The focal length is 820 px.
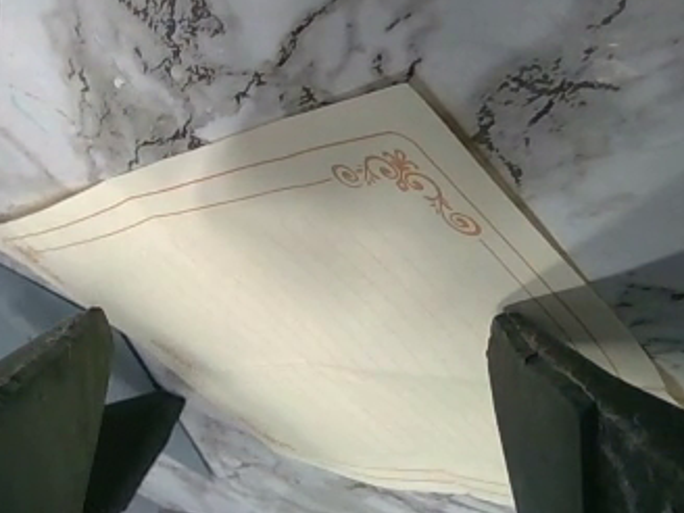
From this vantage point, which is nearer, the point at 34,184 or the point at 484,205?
the point at 484,205

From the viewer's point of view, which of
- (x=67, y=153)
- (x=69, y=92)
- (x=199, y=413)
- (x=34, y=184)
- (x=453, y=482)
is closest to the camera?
(x=69, y=92)

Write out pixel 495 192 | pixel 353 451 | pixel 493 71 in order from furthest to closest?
1. pixel 353 451
2. pixel 495 192
3. pixel 493 71

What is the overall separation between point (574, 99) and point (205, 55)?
0.193 feet

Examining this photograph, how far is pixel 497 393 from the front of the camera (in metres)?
0.151

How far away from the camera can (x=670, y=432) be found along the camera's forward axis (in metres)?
0.090

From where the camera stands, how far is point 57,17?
5.48 inches

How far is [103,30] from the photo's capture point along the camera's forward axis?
13.5 cm

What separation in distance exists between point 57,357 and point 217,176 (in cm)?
5.2

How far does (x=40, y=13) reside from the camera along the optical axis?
14.0cm

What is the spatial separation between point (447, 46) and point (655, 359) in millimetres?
69

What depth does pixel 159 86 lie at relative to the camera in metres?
0.142

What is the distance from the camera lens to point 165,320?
10.24 inches

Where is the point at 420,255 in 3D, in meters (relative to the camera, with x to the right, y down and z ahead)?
(0.014, 0.000, 0.146)

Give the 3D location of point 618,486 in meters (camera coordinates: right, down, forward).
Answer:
(0.029, 0.024, 0.086)

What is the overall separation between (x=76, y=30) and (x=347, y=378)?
118mm

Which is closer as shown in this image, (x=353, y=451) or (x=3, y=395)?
(x=3, y=395)

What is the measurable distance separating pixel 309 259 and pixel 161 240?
0.051 meters

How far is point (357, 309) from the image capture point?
7.07 inches

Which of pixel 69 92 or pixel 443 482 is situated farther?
pixel 443 482

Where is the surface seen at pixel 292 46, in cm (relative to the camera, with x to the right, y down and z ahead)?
(-0.7, -2.9, 11.4)

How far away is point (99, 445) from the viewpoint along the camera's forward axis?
1.152 feet
